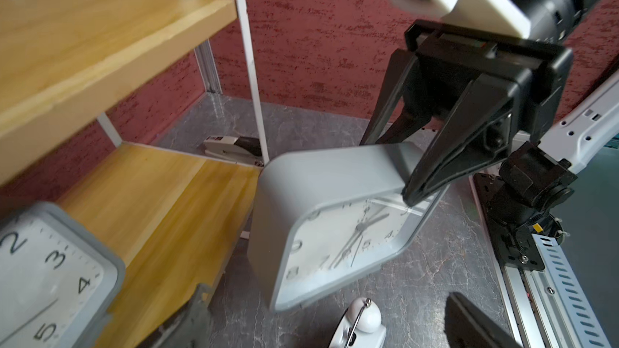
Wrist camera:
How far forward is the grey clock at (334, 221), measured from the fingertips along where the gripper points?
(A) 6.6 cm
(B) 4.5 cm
A

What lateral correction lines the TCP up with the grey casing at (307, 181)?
1.0 cm to the left.

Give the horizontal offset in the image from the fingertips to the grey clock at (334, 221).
0.5 cm to the right.

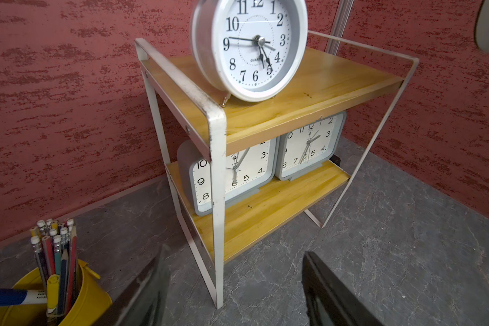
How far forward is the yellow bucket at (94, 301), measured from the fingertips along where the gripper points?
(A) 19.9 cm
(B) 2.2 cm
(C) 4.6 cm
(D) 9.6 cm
D

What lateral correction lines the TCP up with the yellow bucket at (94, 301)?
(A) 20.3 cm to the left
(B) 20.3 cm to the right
A

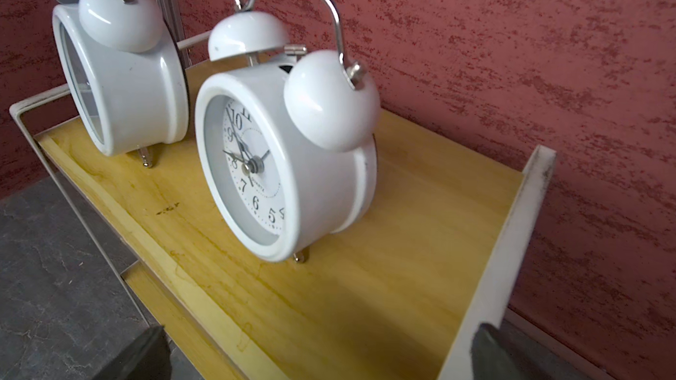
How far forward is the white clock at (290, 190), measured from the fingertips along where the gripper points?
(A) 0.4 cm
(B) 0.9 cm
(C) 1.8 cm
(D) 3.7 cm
D

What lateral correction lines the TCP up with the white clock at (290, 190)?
1.0 cm to the left.

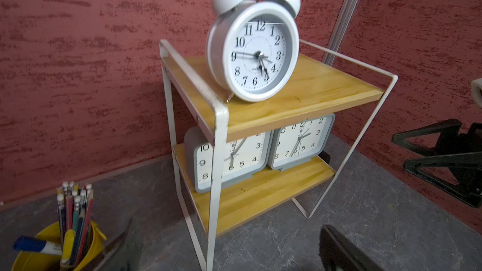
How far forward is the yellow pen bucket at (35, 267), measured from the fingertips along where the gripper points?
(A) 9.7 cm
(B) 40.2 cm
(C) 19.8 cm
A

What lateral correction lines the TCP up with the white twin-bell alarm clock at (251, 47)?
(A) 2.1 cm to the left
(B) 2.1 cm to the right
B

